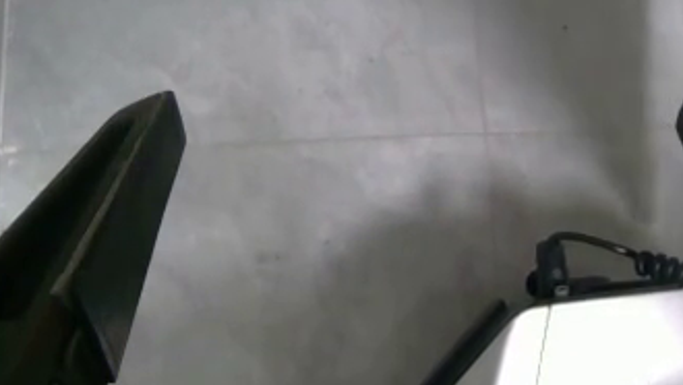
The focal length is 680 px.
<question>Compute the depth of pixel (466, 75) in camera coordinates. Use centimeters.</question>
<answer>81.1</answer>
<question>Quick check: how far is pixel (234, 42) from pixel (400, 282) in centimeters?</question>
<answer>34.2</answer>
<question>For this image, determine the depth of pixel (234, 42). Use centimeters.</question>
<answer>80.5</answer>
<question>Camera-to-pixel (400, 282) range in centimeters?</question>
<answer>78.8</answer>
